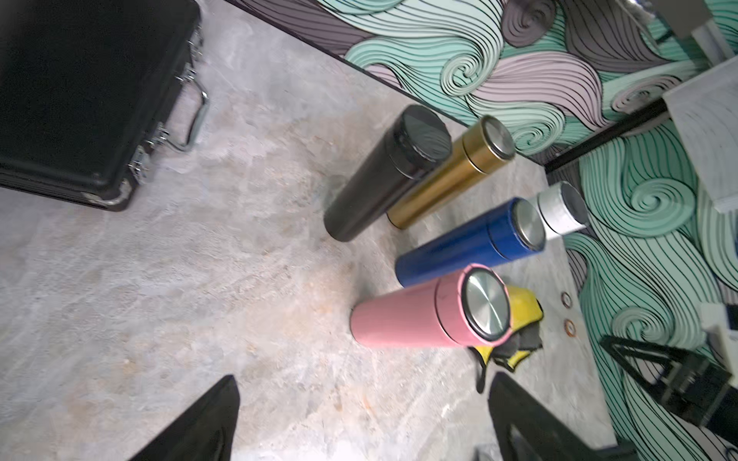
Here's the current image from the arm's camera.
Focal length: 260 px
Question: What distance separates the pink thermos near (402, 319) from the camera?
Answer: 27.1 cm

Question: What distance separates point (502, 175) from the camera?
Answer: 70.7 cm

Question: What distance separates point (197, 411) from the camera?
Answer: 7.2 cm

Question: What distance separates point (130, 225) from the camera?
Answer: 30.5 cm

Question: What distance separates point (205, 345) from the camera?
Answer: 30.0 cm

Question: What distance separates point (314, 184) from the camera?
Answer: 43.5 cm

